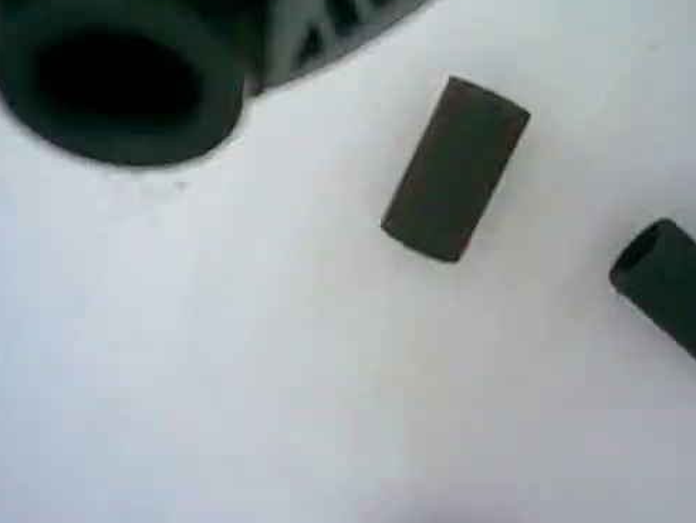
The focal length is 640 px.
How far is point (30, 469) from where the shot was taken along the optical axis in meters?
0.28

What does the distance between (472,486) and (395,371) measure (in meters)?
0.06

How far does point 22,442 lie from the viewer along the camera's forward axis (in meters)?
0.28

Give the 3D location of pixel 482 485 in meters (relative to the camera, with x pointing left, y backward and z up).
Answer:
(-0.061, -0.292, -0.102)

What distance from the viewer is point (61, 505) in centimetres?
27.7

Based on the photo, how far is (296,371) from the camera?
0.991 feet

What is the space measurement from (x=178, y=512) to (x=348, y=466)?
0.246 feet

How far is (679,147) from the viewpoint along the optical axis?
0.34 meters

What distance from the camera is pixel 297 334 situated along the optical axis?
0.31 meters

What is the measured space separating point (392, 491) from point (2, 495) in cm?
16.5

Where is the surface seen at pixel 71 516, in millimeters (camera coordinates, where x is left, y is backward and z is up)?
(115, -276, -107)

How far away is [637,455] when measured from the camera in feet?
0.99

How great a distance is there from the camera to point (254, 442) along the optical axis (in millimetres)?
291

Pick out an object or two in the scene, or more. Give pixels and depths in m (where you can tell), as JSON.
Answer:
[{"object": "white sheet", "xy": [209, 402], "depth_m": 0.295}, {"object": "sleeve", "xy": [218, 91]}]

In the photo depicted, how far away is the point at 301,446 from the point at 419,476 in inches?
2.17
